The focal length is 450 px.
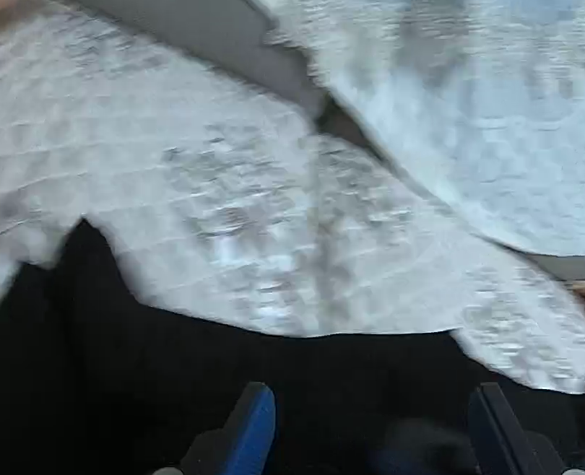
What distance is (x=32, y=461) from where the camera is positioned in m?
0.125

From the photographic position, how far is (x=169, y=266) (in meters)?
0.248

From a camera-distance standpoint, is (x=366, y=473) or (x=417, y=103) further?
(x=417, y=103)

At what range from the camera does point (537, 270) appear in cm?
65.3

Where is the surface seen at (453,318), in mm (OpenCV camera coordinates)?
(148, 75, 386)

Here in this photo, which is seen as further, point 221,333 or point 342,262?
point 342,262

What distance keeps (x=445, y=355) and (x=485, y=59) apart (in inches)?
15.42

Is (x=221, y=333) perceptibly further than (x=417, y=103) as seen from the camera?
No

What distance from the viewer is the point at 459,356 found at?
1.026ft

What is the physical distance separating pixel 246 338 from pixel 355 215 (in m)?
0.244

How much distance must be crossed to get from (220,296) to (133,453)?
0.118 meters

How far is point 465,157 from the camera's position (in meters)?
0.549

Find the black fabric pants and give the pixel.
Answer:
(146, 430)

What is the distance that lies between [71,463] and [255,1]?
45.6 cm

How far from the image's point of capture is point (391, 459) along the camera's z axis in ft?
0.448

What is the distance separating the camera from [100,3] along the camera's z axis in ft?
1.393

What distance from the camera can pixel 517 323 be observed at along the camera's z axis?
454 mm

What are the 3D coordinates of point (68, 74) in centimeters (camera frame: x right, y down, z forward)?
(-19.4, -13.9, 32.5)
